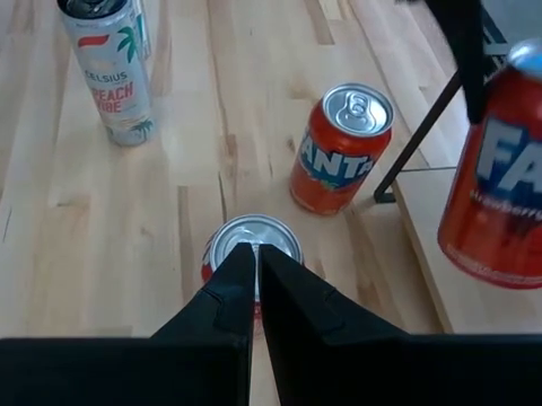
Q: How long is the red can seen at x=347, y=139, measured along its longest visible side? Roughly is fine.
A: 5 in.
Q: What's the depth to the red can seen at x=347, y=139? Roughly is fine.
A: 11 in.
